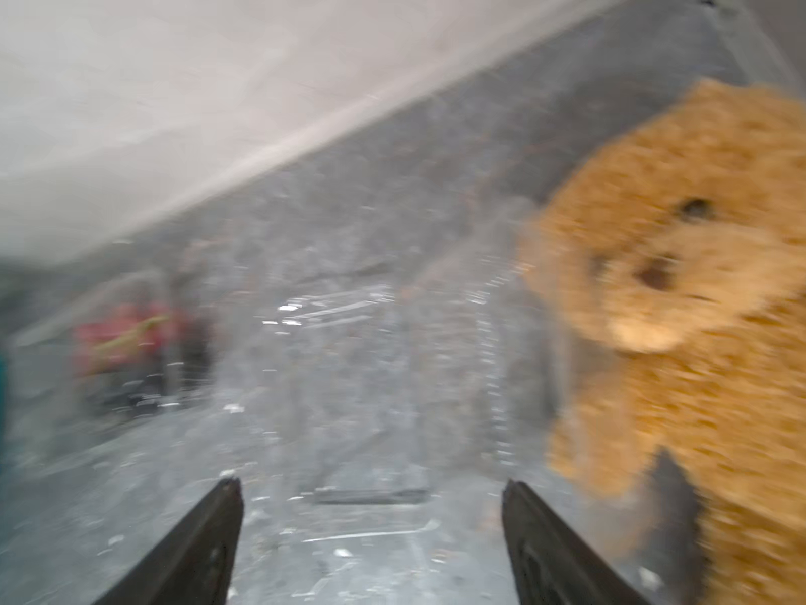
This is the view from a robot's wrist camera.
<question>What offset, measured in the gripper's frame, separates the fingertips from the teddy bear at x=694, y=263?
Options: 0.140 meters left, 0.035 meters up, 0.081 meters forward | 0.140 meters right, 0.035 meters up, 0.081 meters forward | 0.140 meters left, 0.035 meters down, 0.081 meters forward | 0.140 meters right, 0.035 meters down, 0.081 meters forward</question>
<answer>0.140 meters right, 0.035 meters up, 0.081 meters forward</answer>
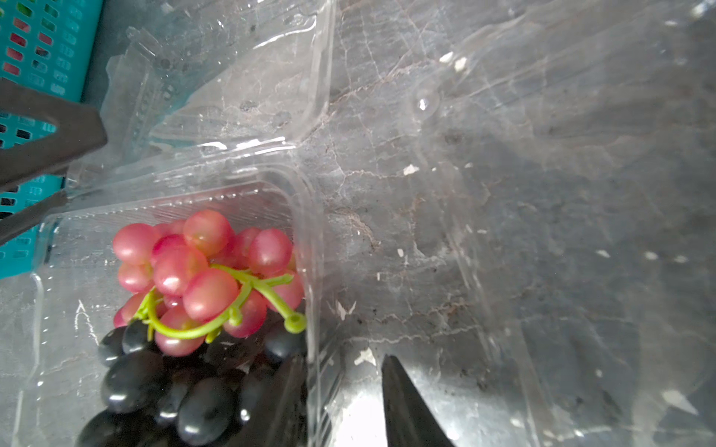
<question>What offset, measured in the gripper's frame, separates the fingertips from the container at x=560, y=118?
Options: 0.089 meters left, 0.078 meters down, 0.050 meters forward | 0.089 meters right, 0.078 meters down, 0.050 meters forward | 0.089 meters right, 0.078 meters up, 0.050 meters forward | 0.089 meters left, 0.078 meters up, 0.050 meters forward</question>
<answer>0.089 meters right, 0.078 meters up, 0.050 meters forward</answer>
